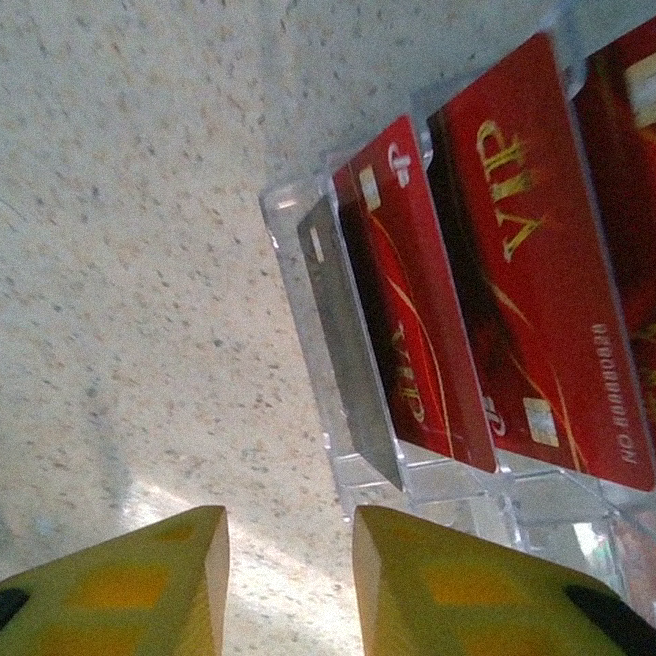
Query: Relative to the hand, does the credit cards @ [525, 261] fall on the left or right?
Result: right
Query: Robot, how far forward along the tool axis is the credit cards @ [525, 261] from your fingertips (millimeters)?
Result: 39
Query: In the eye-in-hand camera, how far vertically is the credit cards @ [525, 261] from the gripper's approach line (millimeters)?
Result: 36 up
